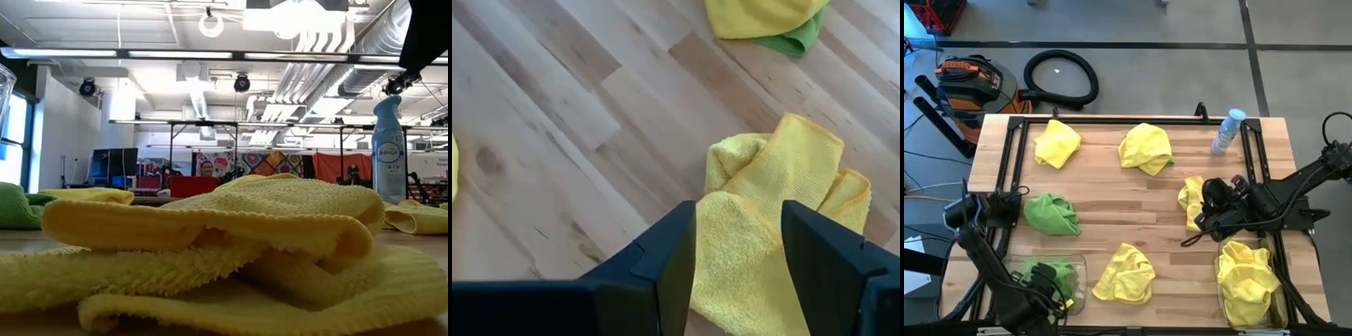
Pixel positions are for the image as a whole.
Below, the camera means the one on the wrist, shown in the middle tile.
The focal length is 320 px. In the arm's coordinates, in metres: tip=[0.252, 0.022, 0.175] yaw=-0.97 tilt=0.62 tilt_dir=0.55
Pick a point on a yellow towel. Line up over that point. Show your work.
Yellow towel: pixel (772, 208)
Going straight down, the gripper lands at: (719, 231)
Offset right in the picture: about 0.047 m
Offset up in the picture: about 0.020 m
Picture right, in the arm's axes = (cos(yaw), sin(yaw)) = (cos(-0.97), sin(-0.97)) = (0.565, -0.825)
Picture up, in the arm's axes = (-sin(yaw), cos(yaw)) = (0.825, 0.565)
Move = offset right * picture right + offset up * picture up = 0.047 * (0.565, -0.825) + 0.020 * (0.825, 0.565) = (0.043, -0.027) m
Goal = tip + move = (0.252, 0.022) + (0.043, -0.027) = (0.295, -0.005) m
Distance to move = sqrt(0.043^2 + (-0.027)^2) = 0.051 m
Lined up already (within 0.02 m)? 0.051 >= 0.02, so no
